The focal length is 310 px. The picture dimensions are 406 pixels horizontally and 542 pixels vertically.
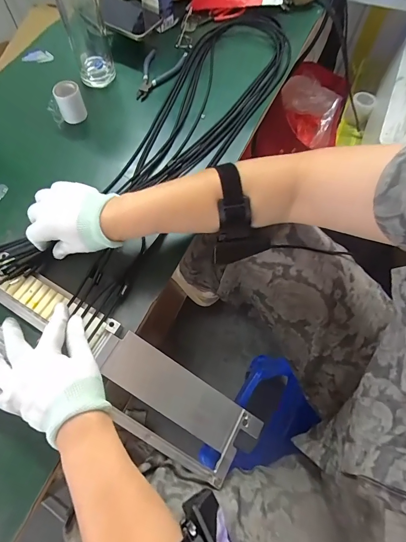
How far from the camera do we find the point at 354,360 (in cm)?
43.9

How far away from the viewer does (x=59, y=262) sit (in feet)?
1.30

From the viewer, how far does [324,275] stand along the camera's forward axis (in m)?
0.41

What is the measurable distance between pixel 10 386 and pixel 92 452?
0.365 ft

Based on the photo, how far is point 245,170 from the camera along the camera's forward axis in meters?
0.34

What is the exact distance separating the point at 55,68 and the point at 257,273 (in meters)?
0.57

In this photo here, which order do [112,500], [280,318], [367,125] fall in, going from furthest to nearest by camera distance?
[367,125], [280,318], [112,500]

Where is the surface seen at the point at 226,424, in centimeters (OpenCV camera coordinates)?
(2.6, 18.2, 38.6)

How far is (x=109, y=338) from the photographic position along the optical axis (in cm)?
35.1

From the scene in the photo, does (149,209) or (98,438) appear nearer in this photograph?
(98,438)

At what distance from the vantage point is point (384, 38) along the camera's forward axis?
2.405ft

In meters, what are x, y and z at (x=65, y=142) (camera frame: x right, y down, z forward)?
(-0.235, -0.218, 0.495)

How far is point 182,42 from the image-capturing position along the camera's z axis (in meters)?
0.58

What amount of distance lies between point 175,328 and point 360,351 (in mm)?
801

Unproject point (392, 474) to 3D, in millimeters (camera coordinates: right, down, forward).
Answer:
(130, 140, 238)

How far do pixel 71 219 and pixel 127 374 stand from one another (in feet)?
0.61

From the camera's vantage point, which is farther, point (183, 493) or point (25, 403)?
point (183, 493)

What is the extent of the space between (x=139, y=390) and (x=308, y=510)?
0.24m

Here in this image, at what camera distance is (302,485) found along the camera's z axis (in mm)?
414

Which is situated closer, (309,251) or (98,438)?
(98,438)

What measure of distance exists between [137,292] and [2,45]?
1.62 metres

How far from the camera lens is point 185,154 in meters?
0.48

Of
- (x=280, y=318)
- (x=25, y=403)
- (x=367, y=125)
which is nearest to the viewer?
(x=25, y=403)
